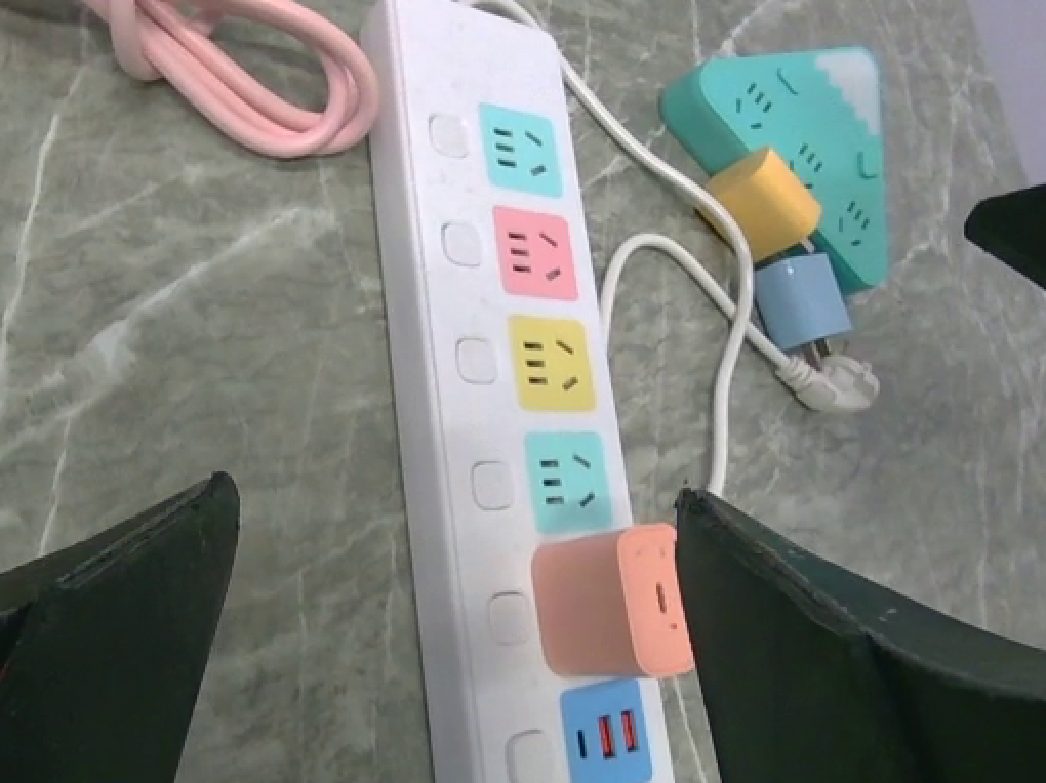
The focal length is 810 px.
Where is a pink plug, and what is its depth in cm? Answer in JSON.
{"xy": [604, 587], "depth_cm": 22.9}
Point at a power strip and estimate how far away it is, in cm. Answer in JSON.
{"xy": [550, 761], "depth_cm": 24.4}
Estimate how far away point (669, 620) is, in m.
0.229
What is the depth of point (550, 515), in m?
0.268
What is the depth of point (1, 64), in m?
0.237
